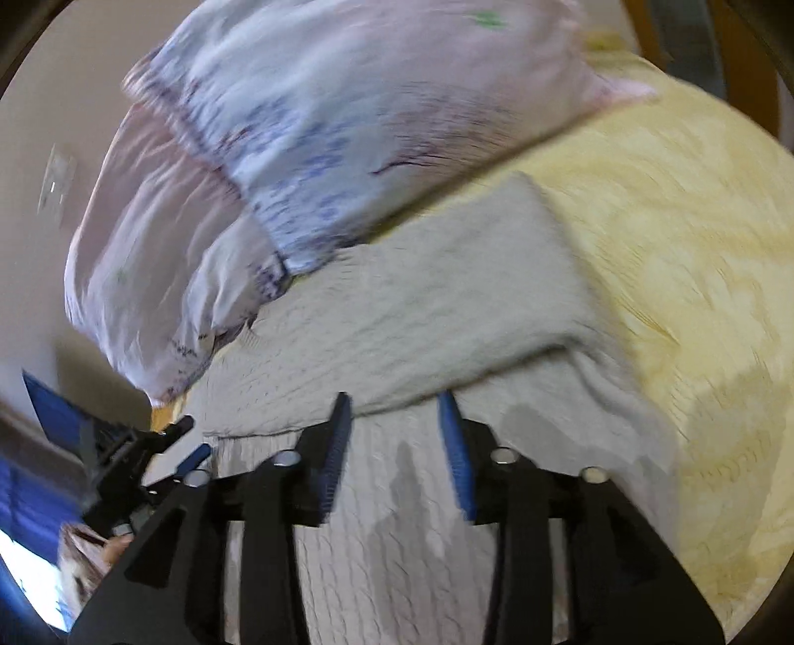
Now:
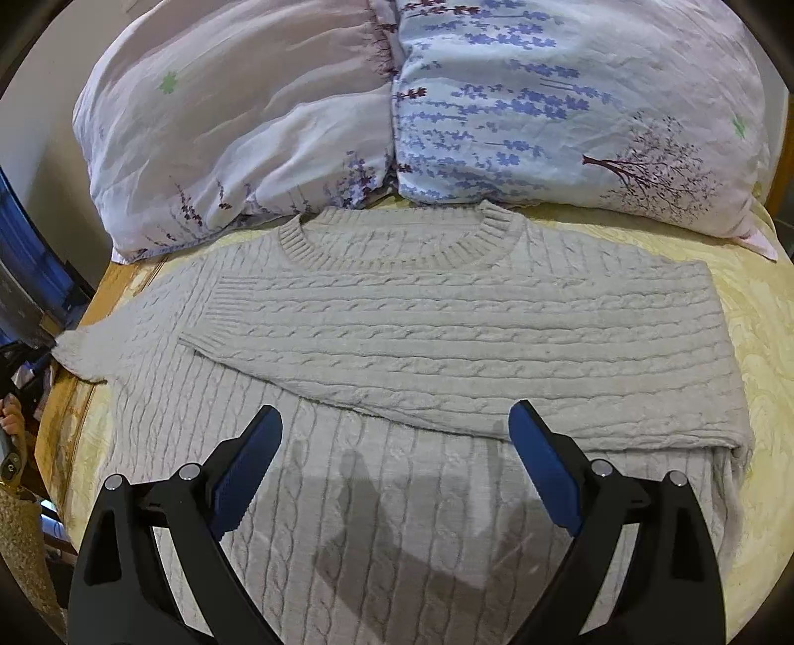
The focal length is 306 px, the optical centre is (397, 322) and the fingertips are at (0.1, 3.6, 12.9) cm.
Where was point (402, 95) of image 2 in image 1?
[253, 211]
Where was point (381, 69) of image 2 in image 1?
[235, 199]
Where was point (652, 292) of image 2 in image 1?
[467, 236]
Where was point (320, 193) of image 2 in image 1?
[249, 300]
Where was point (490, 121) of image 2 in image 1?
[302, 198]
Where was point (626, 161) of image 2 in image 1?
[404, 150]
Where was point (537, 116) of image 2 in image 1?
[324, 172]
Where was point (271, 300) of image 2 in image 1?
[249, 382]
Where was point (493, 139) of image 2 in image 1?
[311, 208]
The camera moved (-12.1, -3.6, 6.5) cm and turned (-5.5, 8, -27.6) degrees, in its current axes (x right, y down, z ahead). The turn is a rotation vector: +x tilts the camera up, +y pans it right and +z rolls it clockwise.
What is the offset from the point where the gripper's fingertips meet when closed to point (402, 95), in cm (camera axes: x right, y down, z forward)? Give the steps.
Same point in image 1: (253, 211)
Lens distortion: too large to triangulate
Depth by eye ≈ 20.1 cm
Right of the camera ≈ 0.5 cm
Down from the camera ≈ -18.8 cm
Offset = (right, down, depth) - fingertips = (0.5, -18.8, 20.1) - (0.1, 3.6, 12.9) = (0.4, -22.4, 7.2) cm
Would the fingertips close on that exact spot? no
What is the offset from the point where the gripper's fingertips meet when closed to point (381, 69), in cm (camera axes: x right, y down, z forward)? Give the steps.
Same point in image 1: (235, 199)
Lens distortion: too large to triangulate
Depth by eye ≈ 20.0 cm
Right of the camera ≈ -1.3 cm
Down from the camera ≈ -22.3 cm
Offset = (right, down, depth) - fingertips = (-1.3, -22.3, 20.0) - (0.1, 3.6, 12.9) = (-1.4, -25.9, 7.1) cm
Would the fingertips close on that exact spot? no
